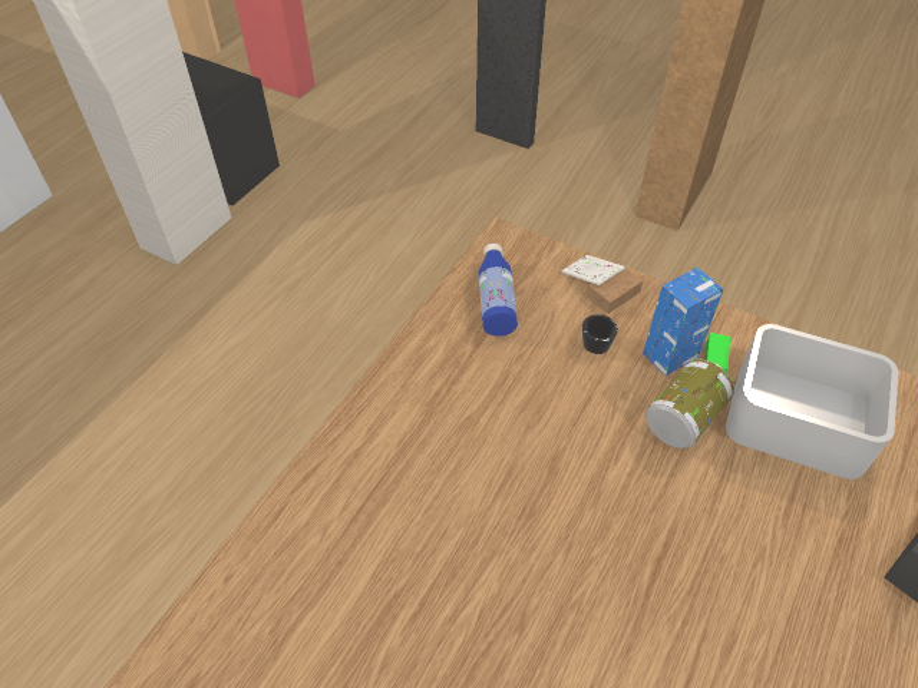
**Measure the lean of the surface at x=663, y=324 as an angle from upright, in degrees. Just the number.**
0

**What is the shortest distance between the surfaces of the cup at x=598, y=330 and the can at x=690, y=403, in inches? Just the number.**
4.2

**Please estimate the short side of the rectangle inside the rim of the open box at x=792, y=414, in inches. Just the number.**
5.2

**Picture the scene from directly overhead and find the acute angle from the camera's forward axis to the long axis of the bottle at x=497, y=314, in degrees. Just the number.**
2

